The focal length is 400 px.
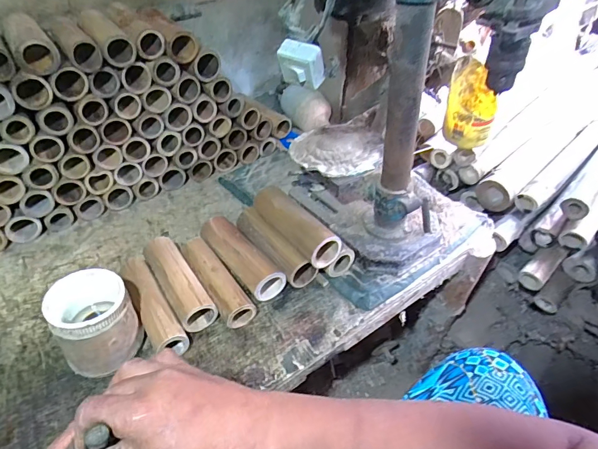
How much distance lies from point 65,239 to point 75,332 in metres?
0.335

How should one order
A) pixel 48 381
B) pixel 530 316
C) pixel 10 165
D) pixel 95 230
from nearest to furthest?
pixel 48 381
pixel 10 165
pixel 95 230
pixel 530 316

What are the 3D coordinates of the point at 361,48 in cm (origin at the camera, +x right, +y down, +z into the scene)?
(13.6, -38.5, 88.6)

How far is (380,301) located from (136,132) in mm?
547

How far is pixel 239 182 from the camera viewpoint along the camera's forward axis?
0.911 metres

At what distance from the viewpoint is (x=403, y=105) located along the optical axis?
0.556 metres

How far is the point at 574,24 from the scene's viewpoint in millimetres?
1925

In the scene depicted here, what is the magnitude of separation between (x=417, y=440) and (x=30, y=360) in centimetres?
55.9

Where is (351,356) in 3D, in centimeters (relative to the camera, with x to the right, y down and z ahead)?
(13.5, 34.0, 104.8)

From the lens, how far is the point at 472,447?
0.925ft

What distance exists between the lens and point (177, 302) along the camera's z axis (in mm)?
611

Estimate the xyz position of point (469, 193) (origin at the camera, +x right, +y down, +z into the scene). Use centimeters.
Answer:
(38.9, -7.1, 92.4)

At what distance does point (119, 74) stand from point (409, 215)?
1.858 feet

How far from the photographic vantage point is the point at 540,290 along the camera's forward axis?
826 millimetres

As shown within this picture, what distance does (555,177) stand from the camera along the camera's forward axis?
2.904 ft

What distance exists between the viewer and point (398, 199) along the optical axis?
652 mm

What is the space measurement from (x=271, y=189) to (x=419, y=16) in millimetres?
353

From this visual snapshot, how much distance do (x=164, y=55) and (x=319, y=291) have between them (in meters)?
0.499

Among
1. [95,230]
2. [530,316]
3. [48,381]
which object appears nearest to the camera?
[48,381]

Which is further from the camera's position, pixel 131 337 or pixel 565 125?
pixel 565 125

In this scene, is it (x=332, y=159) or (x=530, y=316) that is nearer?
(x=332, y=159)

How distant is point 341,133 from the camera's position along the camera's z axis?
0.770 metres

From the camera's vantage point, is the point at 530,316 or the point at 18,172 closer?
the point at 18,172
